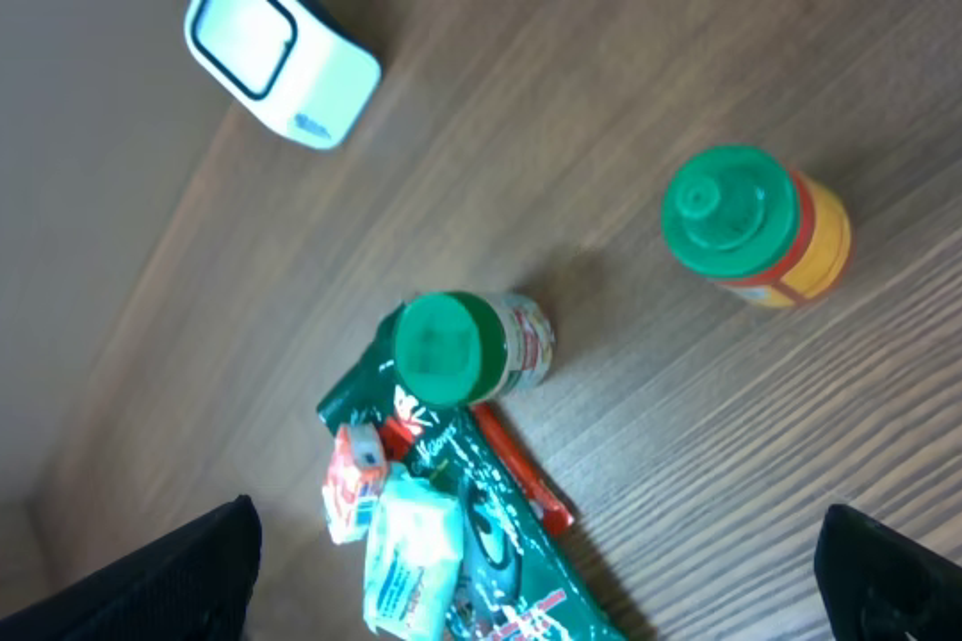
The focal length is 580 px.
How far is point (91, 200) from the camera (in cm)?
55.7
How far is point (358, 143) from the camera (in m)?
0.47
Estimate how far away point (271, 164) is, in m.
0.53
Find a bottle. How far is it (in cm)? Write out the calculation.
Position in the image: (754, 223)
Edge pixels: (724, 287), (787, 172)
Span in the image = √((787 - 724)² + (287 - 172)²) = 131 px
Physical span ≈ 4.4 cm
Depth = focal length × physical span / span in the image = 580 × 4.4 / 131 = 19.5 cm
